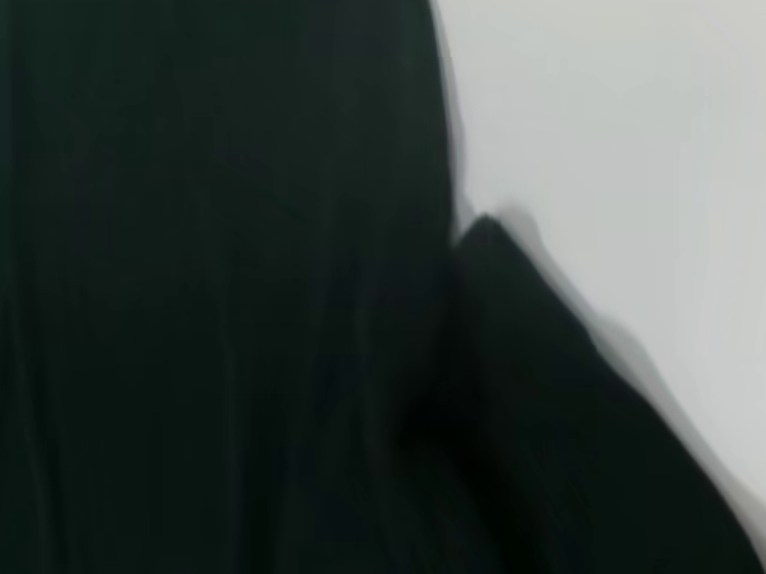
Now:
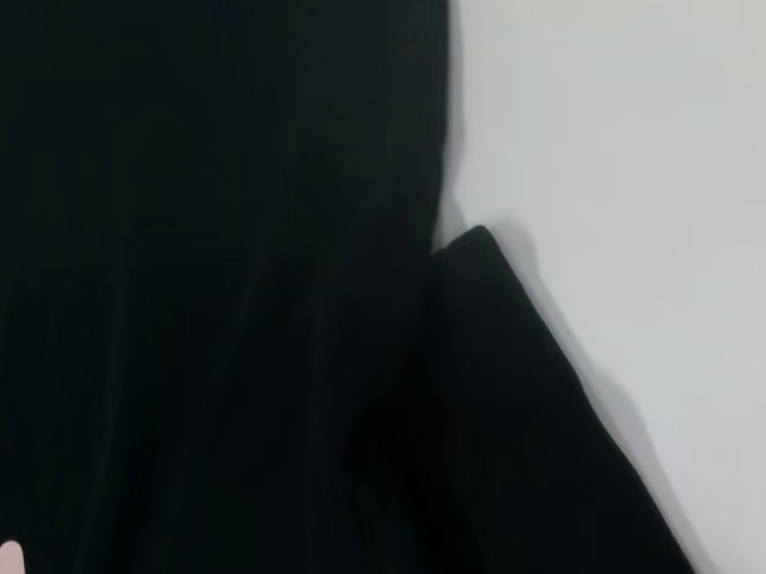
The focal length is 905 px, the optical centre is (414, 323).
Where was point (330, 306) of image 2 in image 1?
[374, 316]
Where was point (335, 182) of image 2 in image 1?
[368, 210]
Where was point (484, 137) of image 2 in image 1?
[479, 137]
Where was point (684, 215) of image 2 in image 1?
[651, 157]
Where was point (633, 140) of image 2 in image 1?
[598, 103]
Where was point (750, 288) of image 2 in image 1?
[719, 207]
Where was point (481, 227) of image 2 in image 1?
[488, 215]
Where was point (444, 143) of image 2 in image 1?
[449, 152]
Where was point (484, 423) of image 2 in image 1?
[513, 388]
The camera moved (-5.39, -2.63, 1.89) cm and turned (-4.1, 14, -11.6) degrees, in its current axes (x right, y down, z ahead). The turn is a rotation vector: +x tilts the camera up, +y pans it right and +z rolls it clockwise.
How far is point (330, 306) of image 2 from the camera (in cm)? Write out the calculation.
Same point in image 1: (374, 316)
Lens distortion: small
Without the rotation = (374, 316) rotated by (4.1, -14, 11.6) degrees = (155, 218)
Disparity in x = 155 − 330 = -175 px
Pixels from centre = 155 − 414 = -259 px
Depth = (focal length × move right − pixels from centre × move ahead) ÷ disparity = (905 × (-5.39) − (-259) × 1.89) ÷ (-175) = (-4877.95 − (-489.51)) ÷ (-175) = -4388.44 ÷ (-175) = 25.1 cm
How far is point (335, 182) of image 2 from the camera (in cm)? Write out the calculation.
Same point in image 1: (368, 210)
Lens distortion: small
Without the rotation = (368, 210) rotated by (4.1, -14, 11.6) degrees = (171, 107)
Disparity in x = 171 − 335 = -164 px
Pixels from centre = 171 − 414 = -243 px
Depth = (focal length × move right − pixels from centre × move ahead) ÷ disparity = (905 × (-5.39) − (-243) × 1.89) ÷ (-164) = (-4877.95 − (-459.27)) ÷ (-164) = -4418.68 ÷ (-164) = 26.9 cm
